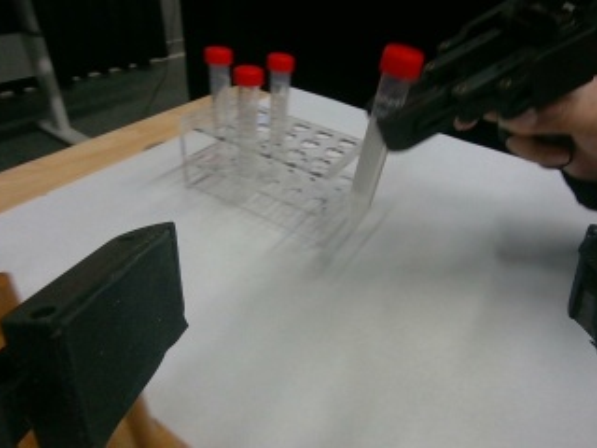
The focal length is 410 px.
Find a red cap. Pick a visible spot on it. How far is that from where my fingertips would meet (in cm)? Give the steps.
Where the fingertips would meet: pixel (372, 251), depth: about 11.4 cm
Red cap: pixel (402, 56), depth: about 20.7 cm
Ahead = object depth - fingertip depth = 20.7 - 11.4 = 9.3 cm
Right of the fingertips: about 2.3 cm
Down from the fingertips: about -9.3 cm
Straight-line distance = sqrt(ahead^2 + right^2 + down^2) = sqrt(9.3^2 + 2.3^2 + (-9.3)^2) = 13.4 cm
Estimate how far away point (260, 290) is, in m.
0.305
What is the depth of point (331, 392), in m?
0.246
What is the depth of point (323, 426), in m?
0.229
